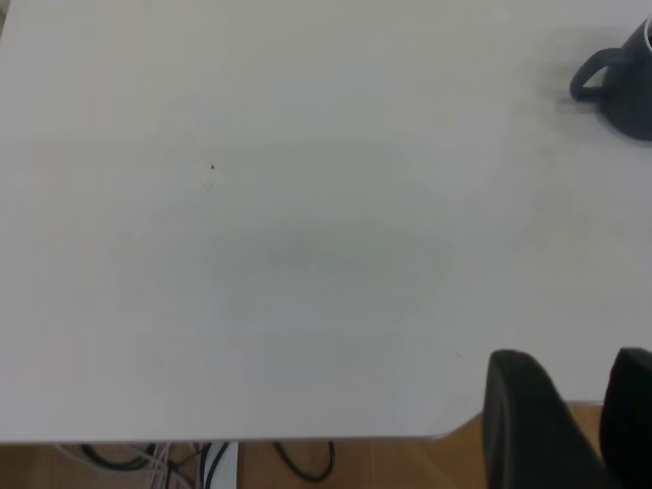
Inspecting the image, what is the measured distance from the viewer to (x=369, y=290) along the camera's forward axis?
0.51m

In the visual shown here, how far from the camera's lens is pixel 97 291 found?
1.689 feet

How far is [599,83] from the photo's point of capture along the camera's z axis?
1.916 feet

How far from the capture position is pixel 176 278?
1.701ft

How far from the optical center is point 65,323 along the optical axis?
0.50m

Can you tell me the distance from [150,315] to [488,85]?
371 millimetres

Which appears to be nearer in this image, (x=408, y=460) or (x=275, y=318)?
(x=275, y=318)

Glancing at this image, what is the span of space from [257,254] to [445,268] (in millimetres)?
158

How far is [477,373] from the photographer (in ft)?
1.58

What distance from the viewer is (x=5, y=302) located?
512 millimetres

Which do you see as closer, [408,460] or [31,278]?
[31,278]

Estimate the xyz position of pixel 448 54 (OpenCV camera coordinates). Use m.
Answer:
(0.112, -0.191, 0.607)

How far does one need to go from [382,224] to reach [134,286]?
0.21 meters

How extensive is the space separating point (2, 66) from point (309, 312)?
392 mm

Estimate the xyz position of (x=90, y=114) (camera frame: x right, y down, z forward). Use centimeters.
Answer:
(-22.6, -12.8, 58.5)

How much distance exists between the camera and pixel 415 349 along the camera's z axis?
1.611ft

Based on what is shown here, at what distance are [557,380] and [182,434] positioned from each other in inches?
11.25

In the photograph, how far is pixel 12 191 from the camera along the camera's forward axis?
0.55 meters

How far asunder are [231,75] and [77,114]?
0.481 ft

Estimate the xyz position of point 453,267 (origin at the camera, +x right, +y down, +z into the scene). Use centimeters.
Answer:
(10.0, 1.3, 51.9)
